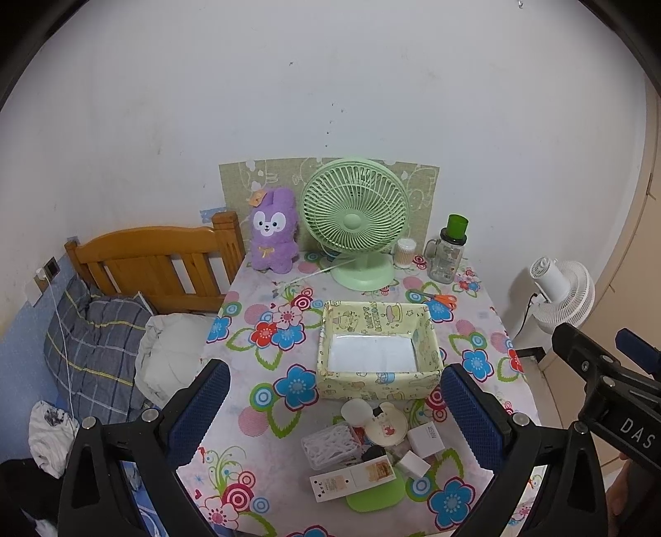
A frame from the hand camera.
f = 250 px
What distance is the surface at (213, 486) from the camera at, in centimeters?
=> ~28.3 cm.
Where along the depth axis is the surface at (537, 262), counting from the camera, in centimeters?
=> ~66.6 cm.
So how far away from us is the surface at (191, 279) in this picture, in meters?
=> ~0.813 m.
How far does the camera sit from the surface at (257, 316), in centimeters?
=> ~57.0 cm.
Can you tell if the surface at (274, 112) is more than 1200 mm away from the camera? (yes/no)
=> No.
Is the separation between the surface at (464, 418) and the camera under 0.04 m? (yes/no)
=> No.
